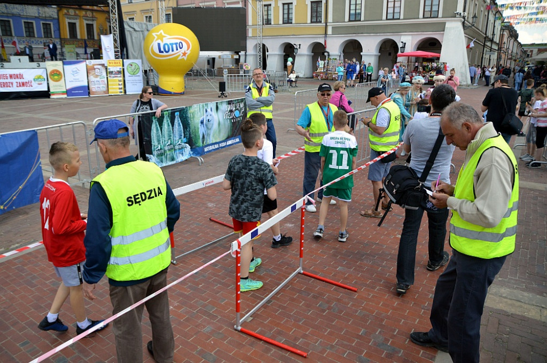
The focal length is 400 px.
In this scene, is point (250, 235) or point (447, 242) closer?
point (250, 235)

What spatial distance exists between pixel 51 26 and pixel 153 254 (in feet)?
143

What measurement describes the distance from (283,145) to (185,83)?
21947mm

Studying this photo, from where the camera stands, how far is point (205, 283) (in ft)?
15.3

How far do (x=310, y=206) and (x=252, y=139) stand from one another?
291 cm

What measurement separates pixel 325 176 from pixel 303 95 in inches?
430

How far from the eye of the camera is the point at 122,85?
2362 cm

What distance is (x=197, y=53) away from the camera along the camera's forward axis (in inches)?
894

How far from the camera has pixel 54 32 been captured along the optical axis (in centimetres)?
3831

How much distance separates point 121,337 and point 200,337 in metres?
1.00

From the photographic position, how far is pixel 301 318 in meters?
4.03

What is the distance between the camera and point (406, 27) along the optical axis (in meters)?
37.8

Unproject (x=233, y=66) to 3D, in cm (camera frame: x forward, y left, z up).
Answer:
(4059, 406, 1153)

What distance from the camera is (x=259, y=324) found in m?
3.93

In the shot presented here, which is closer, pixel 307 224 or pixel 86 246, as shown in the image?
pixel 86 246

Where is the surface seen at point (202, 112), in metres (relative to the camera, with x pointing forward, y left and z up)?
(9.87, 1.74, 1.68)

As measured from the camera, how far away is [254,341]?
3.70 m

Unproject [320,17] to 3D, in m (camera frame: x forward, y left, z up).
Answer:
(42.53, -4.93, 17.26)

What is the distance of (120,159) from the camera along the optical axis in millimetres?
2762

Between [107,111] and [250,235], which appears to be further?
[107,111]

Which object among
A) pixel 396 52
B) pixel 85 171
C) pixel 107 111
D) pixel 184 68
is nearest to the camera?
pixel 85 171

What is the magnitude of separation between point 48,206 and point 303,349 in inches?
98.1

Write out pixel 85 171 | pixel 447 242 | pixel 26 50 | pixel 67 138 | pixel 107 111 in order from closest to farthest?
pixel 447 242, pixel 85 171, pixel 67 138, pixel 107 111, pixel 26 50
